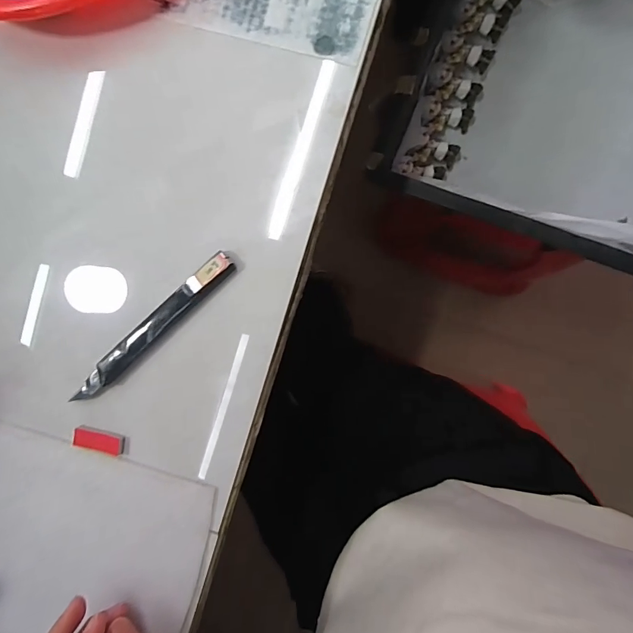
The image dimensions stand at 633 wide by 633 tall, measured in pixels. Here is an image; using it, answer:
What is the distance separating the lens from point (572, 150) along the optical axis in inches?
19.16

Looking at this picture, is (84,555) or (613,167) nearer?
(84,555)

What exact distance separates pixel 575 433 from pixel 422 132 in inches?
30.61

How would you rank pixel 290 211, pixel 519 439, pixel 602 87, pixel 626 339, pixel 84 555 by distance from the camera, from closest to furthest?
pixel 290 211, pixel 84 555, pixel 519 439, pixel 602 87, pixel 626 339

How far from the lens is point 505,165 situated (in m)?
0.502

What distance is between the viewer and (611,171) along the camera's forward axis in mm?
474

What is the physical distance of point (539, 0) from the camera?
18.31 inches

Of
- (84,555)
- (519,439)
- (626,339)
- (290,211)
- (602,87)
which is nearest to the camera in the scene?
(290,211)

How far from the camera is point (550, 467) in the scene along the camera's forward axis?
415mm

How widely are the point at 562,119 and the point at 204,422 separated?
0.524 meters

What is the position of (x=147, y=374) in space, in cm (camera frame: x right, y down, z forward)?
(-11.6, 4.0, 27.9)

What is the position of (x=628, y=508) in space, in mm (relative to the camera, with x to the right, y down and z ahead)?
(646, 398, 839)

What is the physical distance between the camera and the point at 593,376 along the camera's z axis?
0.867 metres

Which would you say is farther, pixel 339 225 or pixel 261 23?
pixel 339 225

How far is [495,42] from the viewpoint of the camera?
1.559 ft

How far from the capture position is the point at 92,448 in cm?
28.0

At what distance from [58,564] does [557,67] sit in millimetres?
681

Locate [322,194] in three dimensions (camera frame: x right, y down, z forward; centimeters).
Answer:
(0.4, -7.8, 26.1)

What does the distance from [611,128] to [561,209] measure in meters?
0.102

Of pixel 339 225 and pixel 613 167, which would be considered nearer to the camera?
pixel 613 167

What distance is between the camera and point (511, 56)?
1.548 ft

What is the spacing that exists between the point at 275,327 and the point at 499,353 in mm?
826

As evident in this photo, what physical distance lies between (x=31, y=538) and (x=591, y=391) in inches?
38.90
